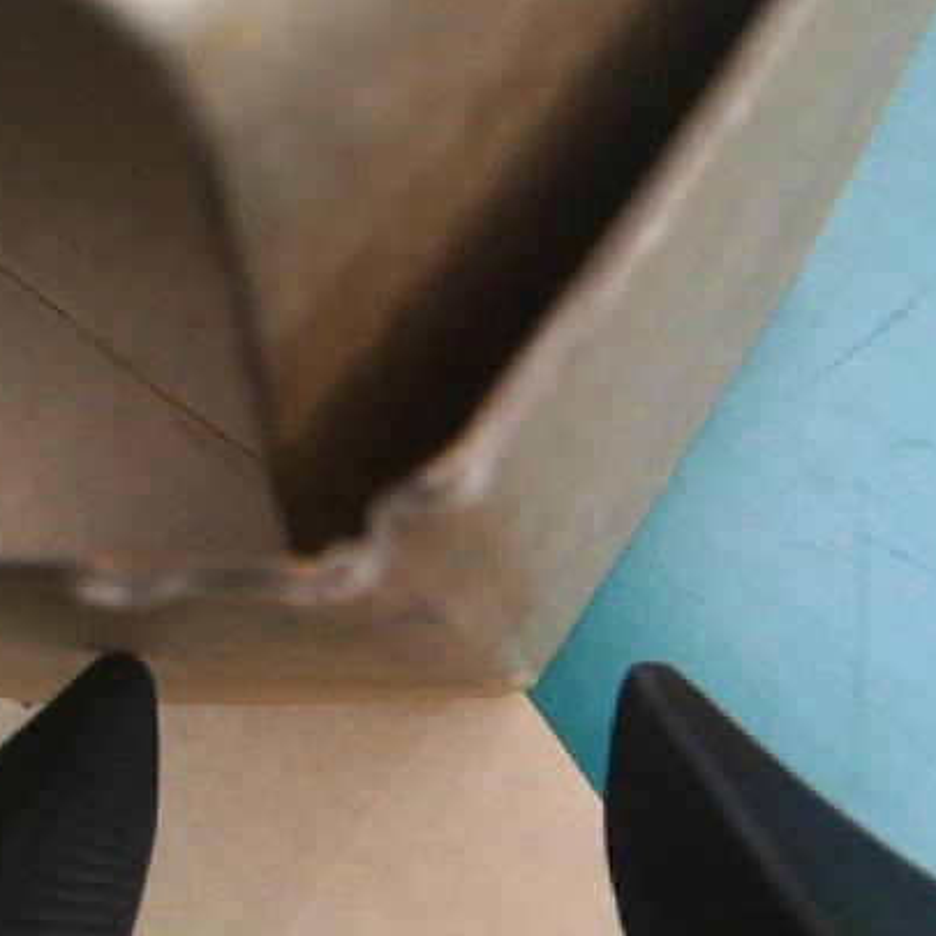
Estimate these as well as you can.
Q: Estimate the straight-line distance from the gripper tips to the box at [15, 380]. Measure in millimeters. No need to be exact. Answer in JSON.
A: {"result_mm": 164}
